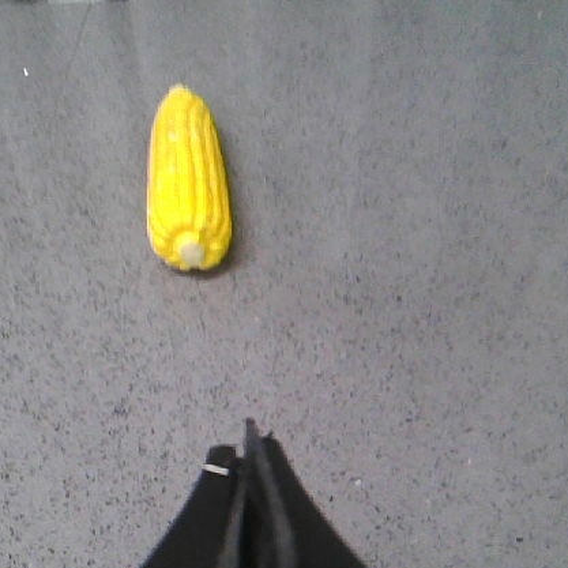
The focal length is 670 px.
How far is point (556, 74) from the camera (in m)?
0.543
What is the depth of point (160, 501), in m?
0.310
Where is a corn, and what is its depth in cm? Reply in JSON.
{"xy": [187, 207], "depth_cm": 37.9}
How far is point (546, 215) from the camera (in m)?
0.430
